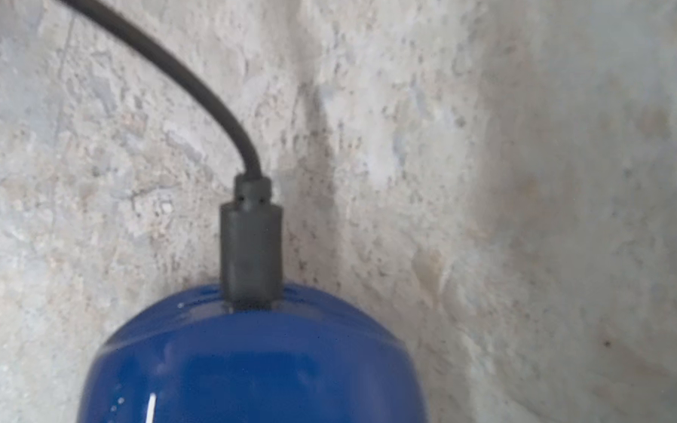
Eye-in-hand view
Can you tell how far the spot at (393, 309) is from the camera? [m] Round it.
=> Roughly 0.10 m.
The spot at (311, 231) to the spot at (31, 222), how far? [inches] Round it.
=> 2 in
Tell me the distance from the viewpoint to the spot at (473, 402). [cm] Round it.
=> I'd say 11 cm.
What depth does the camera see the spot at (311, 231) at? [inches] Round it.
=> About 4 in from the camera.
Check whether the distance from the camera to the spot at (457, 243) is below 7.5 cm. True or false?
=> False
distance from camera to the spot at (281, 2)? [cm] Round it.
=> The spot at (281, 2) sits about 9 cm away.
